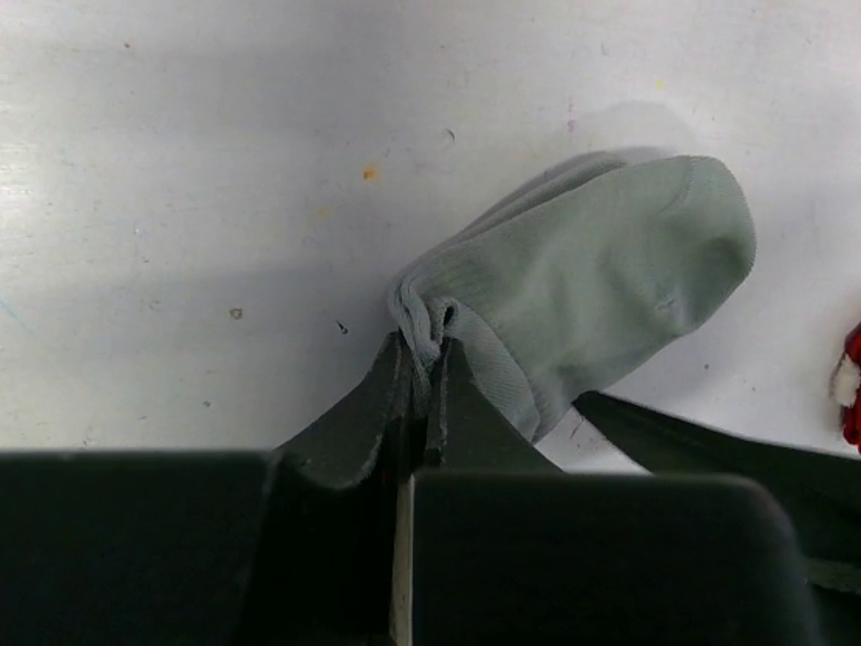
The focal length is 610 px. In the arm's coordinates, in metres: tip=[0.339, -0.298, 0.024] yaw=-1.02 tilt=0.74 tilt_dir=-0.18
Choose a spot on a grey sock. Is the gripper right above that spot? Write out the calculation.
Grey sock: pixel (613, 275)
Going straight down, the gripper lands at: (406, 329)
Offset right in the picture ~ 0.057 m
Offset up in the picture ~ 0.009 m
Picture right, in the arm's axes = (cos(yaw), sin(yaw)) = (cos(-1.02), sin(-1.02)) = (0.523, -0.852)
Picture up, in the arm's axes = (-sin(yaw), cos(yaw)) = (0.852, 0.523)
Move = offset right * picture right + offset up * picture up = 0.057 * (0.523, -0.852) + 0.009 * (0.852, 0.523) = (0.037, -0.044) m
New position = tip + move = (0.339, -0.298) + (0.037, -0.044) = (0.376, -0.342) m
Length of the move = sqrt(0.037**2 + (-0.044)**2) = 0.057 m
Lined up (within 0.02 m)? 0.057 >= 0.02, so no
